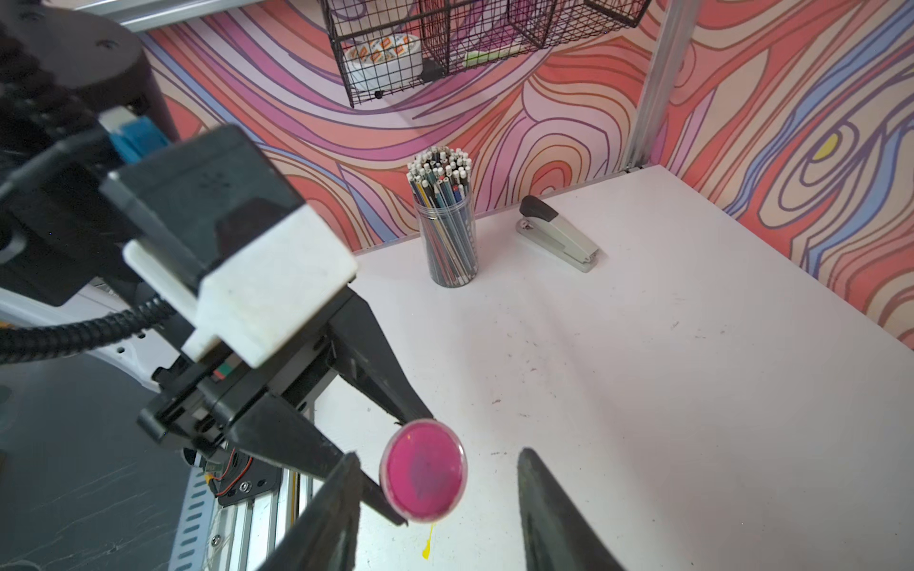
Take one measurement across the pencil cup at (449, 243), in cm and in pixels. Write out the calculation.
Actual size: about 7.6 cm
Edge pixels: (425, 247), (475, 239)
Size in the image = sqrt((475 - 425)^2 + (247 - 239)^2) = 51 px
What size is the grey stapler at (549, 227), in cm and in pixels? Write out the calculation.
Actual size: about 14.4 cm
Edge pixels: (520, 210), (596, 257)
Size in the image = sqrt((596 - 520)^2 + (257 - 210)^2) = 89 px
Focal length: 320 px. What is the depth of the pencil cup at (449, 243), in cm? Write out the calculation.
Depth = focal length * actual size / size in the image = 320 * 7.6 / 51 = 47.7 cm
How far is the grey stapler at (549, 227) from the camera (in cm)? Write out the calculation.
Depth = focal length * actual size / size in the image = 320 * 14.4 / 89 = 51.8 cm
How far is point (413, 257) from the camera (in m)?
0.582
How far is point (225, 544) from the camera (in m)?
0.346
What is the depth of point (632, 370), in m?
0.399
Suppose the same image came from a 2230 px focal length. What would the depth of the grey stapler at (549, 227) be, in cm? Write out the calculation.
Depth = focal length * actual size / size in the image = 2230 * 14.4 / 89 = 360.8 cm
